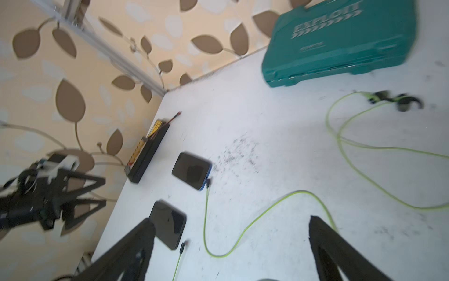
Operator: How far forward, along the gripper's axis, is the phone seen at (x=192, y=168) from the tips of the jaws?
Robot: about 0.296 m
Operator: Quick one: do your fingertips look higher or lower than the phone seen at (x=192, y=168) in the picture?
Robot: lower
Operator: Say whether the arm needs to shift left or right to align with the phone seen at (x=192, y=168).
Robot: left
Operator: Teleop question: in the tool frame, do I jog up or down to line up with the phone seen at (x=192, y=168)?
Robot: down
